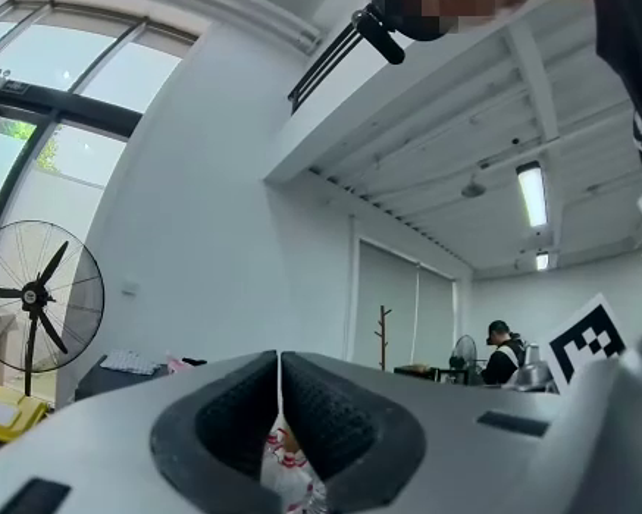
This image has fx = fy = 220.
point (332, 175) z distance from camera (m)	2.42
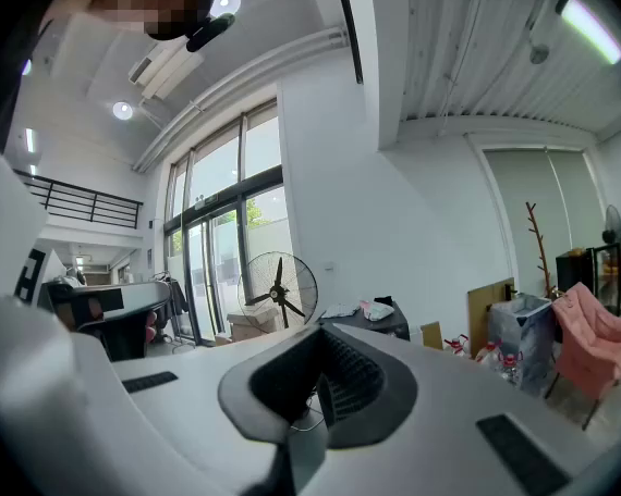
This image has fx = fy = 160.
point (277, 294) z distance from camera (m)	1.65
